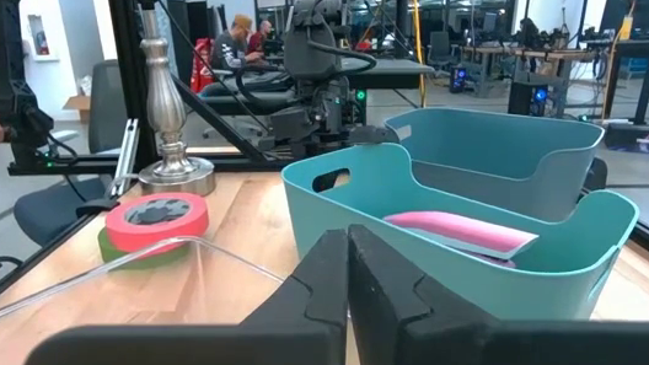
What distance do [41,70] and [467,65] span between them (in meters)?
5.444

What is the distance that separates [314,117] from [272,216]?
17.0 centimetres

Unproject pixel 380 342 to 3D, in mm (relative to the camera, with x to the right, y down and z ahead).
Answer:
(10, 29, 73)

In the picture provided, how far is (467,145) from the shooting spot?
0.685 m

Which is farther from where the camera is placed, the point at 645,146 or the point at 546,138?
the point at 645,146

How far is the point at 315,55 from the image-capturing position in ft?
1.501

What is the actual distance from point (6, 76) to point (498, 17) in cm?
562.4

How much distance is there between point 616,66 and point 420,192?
4215 millimetres

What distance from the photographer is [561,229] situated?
0.372 m

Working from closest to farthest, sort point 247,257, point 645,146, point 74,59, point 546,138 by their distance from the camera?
point 247,257
point 546,138
point 645,146
point 74,59

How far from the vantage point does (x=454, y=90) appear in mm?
5492

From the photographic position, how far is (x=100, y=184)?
39.93 inches

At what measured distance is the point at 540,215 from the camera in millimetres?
501

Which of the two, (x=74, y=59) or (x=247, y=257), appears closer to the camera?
(x=247, y=257)

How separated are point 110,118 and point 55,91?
3.997m

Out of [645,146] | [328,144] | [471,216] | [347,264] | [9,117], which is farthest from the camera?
[645,146]

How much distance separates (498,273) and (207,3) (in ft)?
21.427

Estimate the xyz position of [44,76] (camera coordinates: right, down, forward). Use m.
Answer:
(-3.500, -1.324, 4.785)

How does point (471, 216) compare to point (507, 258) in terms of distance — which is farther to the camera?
point (471, 216)

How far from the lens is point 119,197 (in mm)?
650

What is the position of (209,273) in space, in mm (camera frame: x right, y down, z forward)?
(-129, 101, 442)

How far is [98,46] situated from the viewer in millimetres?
5244

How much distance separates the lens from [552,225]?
37.7cm
